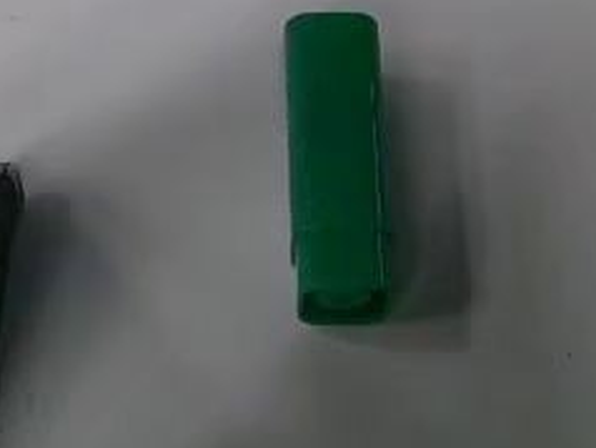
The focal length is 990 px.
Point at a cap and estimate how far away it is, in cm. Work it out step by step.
Location: (336, 166)
Endpoints: (329, 14), (345, 324)
Apparent size = sqrt((345 - 329)^2 + (324 - 14)^2) = 310 px
Real size ≈ 3.3 cm
Distance from the camera = focal length * real size / apparent size = 990 * 3.3 / 310 = 10.5 cm
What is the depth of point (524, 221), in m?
0.106
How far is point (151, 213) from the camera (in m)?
0.110
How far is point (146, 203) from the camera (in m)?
0.110
